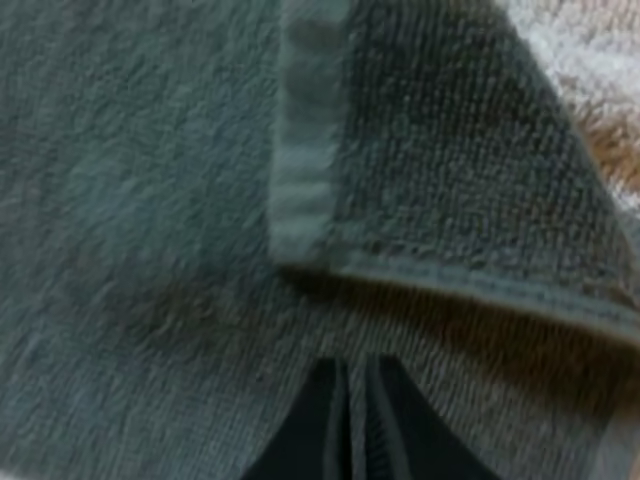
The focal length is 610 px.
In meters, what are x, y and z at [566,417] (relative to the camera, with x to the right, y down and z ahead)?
(0.053, 0.038, 0.137)

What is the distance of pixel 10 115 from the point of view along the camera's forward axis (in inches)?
5.67

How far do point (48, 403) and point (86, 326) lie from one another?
0.071ft

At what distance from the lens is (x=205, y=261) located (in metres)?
0.138

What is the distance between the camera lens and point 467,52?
0.124 metres

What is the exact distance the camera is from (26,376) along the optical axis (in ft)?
0.482

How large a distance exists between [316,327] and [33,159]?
7.6 cm

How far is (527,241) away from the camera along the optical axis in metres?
0.128

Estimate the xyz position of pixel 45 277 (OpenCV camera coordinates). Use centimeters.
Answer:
(-6.6, 0.7, 14.4)

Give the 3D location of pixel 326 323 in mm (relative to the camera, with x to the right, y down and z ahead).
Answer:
(0, 17, 137)

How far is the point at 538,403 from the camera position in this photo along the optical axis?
0.448ft

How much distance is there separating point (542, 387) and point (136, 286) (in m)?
0.094

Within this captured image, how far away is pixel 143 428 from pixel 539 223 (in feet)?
0.332

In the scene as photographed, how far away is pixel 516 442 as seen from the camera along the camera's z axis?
5.41 inches

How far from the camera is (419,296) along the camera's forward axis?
13.3 cm

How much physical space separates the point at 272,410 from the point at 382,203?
54mm

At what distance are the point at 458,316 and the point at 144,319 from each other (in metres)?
0.071

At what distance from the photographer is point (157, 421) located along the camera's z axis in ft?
0.473
